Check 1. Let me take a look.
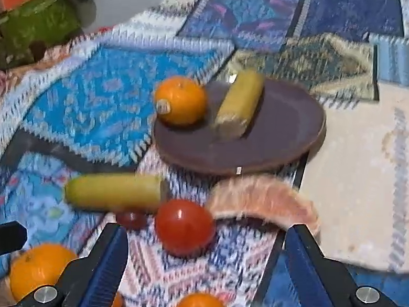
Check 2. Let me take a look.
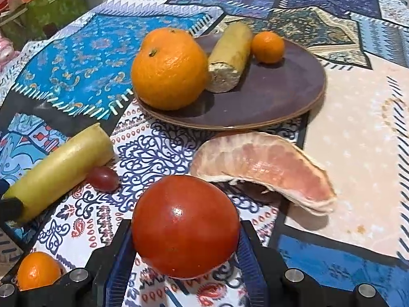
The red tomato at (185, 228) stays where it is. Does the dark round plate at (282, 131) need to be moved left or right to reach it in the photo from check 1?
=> left
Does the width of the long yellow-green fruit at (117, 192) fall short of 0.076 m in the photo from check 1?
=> yes
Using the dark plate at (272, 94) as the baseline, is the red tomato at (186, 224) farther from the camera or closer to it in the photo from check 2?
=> closer
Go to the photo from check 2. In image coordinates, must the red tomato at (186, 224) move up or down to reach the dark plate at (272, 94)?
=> up
